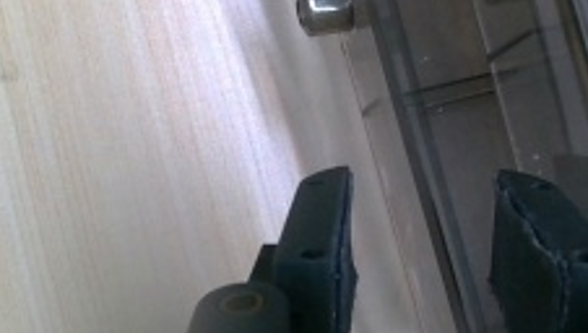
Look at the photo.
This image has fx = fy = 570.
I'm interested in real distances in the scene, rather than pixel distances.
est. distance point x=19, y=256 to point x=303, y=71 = 0.10 metres
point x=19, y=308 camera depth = 0.17 metres
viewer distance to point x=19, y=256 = 0.17 metres
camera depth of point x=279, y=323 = 0.07 metres
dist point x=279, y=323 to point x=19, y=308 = 0.12 metres
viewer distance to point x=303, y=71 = 0.18 metres
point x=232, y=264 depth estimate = 0.17 metres
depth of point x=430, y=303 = 0.17 metres
